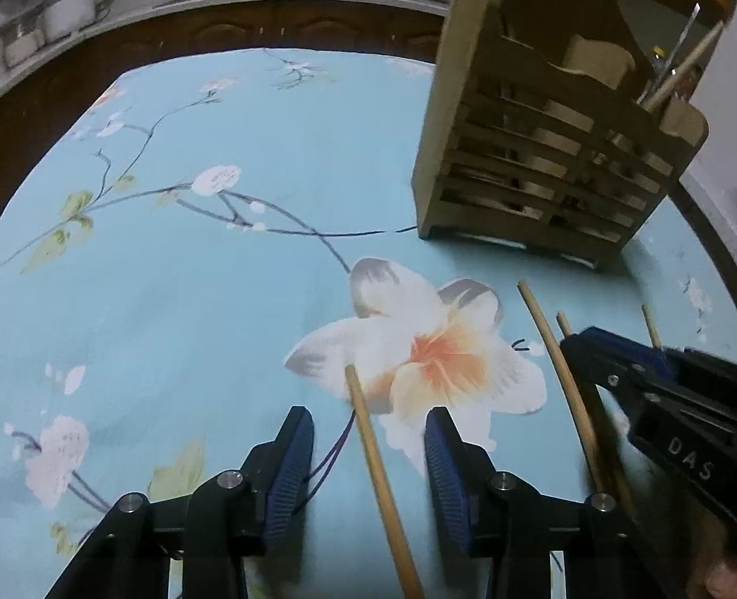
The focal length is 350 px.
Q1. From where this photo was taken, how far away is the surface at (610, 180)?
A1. That's 14.6cm.

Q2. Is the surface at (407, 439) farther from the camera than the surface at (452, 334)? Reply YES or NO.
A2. NO.

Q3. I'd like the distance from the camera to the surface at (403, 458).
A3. Its depth is about 11.9cm.

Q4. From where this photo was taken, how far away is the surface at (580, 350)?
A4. 14.0cm.

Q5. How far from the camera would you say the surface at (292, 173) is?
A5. Looks like 20.6cm.

